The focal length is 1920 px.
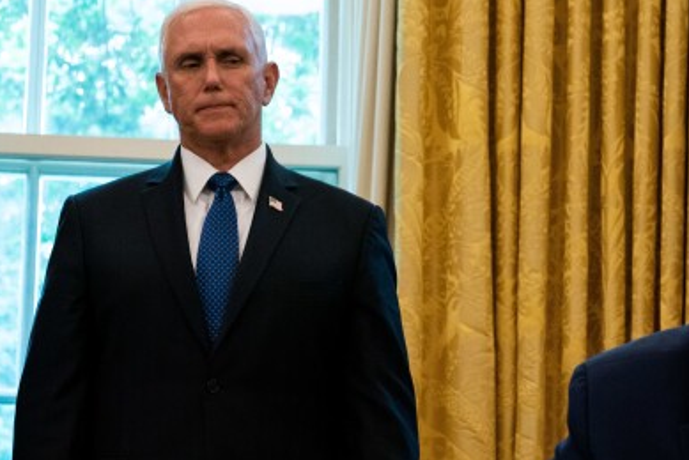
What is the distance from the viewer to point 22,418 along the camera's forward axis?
133 inches

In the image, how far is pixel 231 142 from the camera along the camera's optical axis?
11.7ft

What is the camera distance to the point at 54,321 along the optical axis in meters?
3.41

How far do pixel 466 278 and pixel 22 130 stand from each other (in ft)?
4.04

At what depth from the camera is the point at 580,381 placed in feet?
7.62

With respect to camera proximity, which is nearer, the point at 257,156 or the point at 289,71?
the point at 257,156

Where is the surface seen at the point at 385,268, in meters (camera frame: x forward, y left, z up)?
(3.57, -0.08, -0.07)

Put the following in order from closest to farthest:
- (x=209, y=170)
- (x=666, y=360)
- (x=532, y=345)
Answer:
(x=666, y=360) → (x=209, y=170) → (x=532, y=345)

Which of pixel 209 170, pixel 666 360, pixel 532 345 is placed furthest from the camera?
pixel 532 345

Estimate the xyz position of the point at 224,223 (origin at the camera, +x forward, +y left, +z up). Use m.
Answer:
(3.51, 0.22, 0.01)

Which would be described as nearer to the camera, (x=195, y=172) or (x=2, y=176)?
(x=195, y=172)

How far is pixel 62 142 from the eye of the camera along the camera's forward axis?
4809 mm

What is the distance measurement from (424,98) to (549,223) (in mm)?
424

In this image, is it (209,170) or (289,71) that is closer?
(209,170)

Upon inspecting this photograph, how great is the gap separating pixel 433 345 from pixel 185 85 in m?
1.20

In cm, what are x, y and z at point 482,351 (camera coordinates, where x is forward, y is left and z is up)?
(444, -32, -28)

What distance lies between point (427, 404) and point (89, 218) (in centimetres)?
125

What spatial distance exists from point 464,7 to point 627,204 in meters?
0.61

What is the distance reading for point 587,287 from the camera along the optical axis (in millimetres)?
4530

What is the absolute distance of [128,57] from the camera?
4939 mm

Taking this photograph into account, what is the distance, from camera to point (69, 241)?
349 centimetres

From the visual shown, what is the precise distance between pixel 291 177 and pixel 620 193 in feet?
3.82

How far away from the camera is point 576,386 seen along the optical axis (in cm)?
233
